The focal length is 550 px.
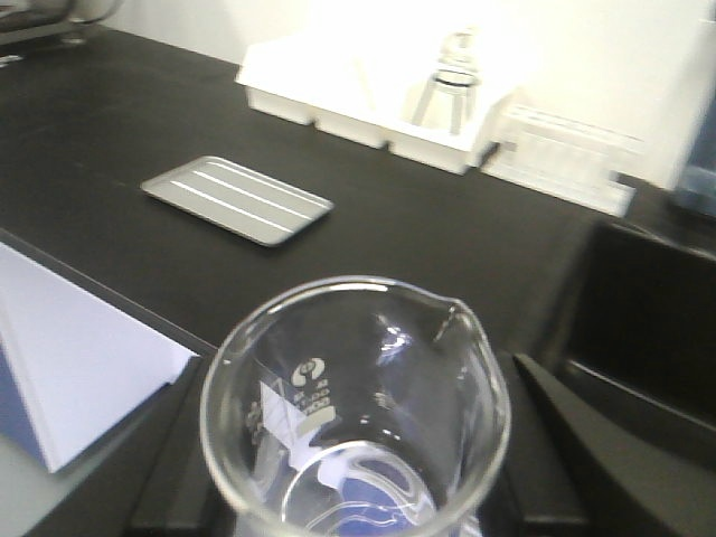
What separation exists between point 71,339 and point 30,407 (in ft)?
0.459

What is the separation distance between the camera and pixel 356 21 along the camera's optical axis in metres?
1.131

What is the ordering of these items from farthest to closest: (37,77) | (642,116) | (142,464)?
1. (37,77)
2. (642,116)
3. (142,464)

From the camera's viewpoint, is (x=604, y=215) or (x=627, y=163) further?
(x=627, y=163)

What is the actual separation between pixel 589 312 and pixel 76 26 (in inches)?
51.06

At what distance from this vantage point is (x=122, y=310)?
605 mm

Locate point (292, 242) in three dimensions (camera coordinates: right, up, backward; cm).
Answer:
(-8.4, 1.0, -71.3)

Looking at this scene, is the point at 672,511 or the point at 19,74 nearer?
the point at 672,511

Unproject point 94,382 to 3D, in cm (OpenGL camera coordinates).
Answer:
(-54.2, -27.3, -114.8)

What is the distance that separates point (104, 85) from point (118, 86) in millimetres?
28

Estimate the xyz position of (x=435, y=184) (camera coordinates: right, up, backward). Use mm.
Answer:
(126, 106, -886)

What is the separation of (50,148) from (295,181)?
398mm

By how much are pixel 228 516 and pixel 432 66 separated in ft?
3.536

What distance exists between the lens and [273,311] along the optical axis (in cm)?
12.2

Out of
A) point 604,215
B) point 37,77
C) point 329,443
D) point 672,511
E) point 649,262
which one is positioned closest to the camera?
point 672,511

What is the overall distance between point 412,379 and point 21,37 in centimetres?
142.6

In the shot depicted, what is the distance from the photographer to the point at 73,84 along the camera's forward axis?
1137 mm

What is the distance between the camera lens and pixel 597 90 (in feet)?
3.143

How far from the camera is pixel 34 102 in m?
1.041

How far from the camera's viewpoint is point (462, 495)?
8.8 cm

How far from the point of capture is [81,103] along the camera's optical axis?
105.4cm

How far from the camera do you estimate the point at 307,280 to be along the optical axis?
0.652 metres
